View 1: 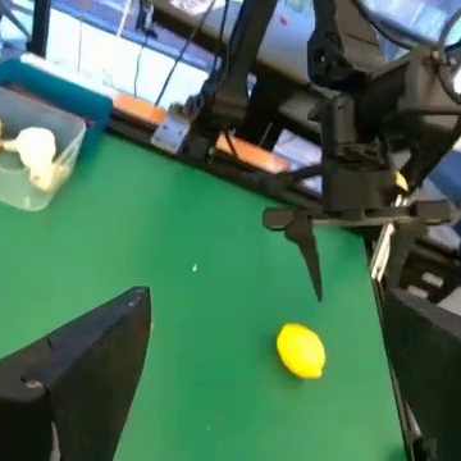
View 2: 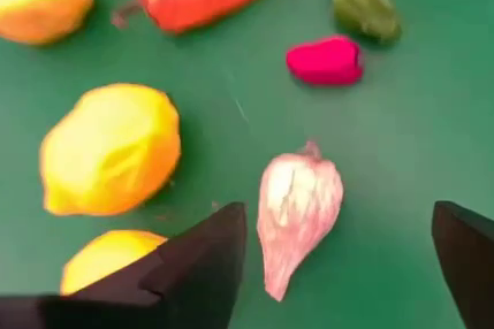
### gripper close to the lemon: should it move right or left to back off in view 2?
Right

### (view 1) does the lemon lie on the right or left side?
Right

